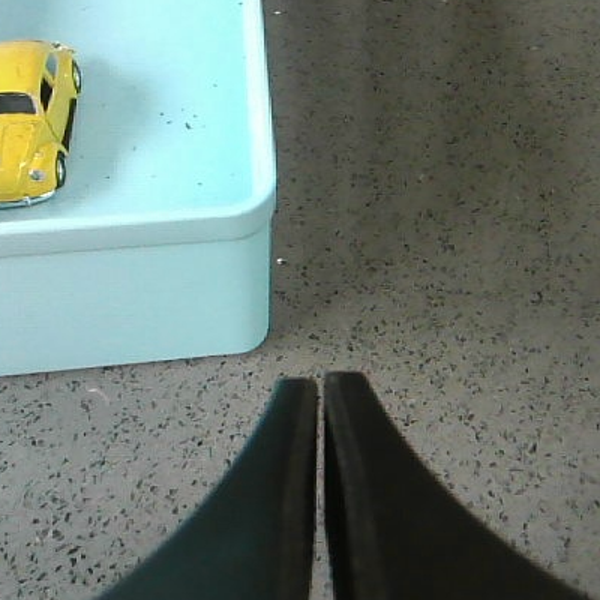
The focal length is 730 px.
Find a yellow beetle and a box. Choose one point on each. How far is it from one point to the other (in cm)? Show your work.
Yellow beetle: pixel (26, 81), depth ≈ 35.1 cm
Box: pixel (143, 261), depth ≈ 23.7 cm
Difference across the image ≈ 11.8 cm
Depth difference = 35.1 - 23.7 = 11.4 cm
Total distance = √(difference across the image² + depth difference²) = √(11.8² + 11.4²) = 16.4 cm
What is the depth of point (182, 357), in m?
0.295
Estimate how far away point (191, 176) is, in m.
0.364
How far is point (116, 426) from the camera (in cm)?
28.7
